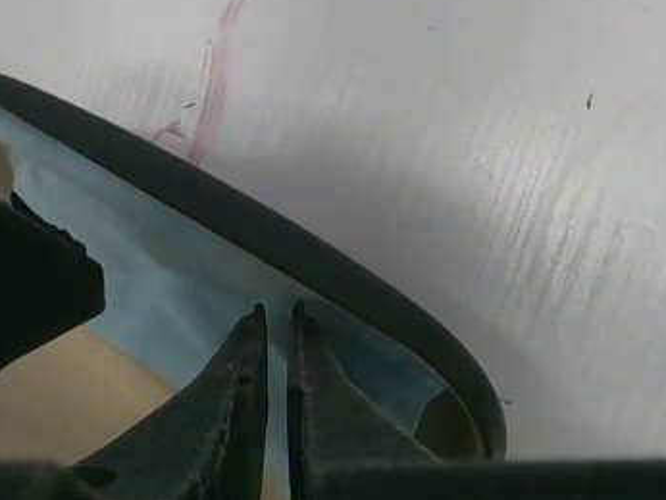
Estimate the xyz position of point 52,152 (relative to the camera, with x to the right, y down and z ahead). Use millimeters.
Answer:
(-61, -21, 161)

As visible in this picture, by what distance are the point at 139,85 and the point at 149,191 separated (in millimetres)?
74

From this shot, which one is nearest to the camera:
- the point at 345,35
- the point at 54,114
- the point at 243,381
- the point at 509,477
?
the point at 509,477

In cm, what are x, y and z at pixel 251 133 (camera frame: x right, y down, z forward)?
(-2.1, -3.0, 19.5)

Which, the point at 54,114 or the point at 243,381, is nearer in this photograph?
the point at 243,381

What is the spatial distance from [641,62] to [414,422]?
3.51 inches

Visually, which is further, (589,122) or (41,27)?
(41,27)

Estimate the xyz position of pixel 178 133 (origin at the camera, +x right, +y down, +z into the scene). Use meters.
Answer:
(-0.042, -0.032, 0.204)

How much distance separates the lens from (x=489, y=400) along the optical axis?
12.9 centimetres

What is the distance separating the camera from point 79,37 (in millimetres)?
221

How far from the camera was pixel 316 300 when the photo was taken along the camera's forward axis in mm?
133

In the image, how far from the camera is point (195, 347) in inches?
6.96

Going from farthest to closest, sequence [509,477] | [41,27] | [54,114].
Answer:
[41,27], [54,114], [509,477]

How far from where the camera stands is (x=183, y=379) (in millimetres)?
187

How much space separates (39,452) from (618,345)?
15.9 cm

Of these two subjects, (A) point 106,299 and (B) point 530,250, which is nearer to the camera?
(B) point 530,250

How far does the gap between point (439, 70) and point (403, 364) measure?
7.8 cm

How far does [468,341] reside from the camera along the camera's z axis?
0.169 meters

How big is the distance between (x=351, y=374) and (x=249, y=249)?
3.0cm

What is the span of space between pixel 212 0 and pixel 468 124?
0.264ft

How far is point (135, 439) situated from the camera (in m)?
0.088

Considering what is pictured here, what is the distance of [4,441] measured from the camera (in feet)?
0.722

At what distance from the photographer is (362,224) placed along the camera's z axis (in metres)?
0.181
